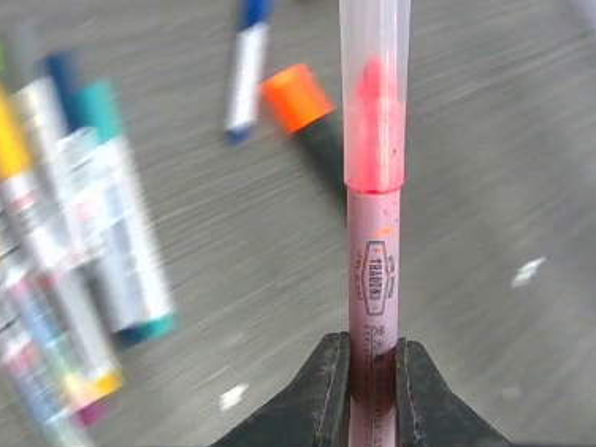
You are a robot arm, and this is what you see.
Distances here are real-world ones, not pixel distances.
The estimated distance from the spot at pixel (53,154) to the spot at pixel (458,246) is 24.3 cm.
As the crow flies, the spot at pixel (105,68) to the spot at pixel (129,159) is 4.9 cm.
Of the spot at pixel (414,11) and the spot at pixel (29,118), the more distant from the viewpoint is the spot at pixel (414,11).
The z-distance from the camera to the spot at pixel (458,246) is 40.1 cm.
